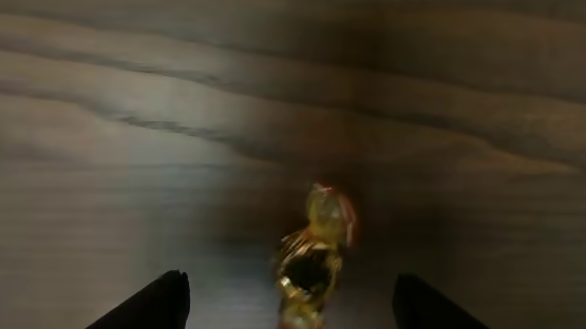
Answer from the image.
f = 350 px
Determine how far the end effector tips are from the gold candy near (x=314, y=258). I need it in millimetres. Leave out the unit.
33
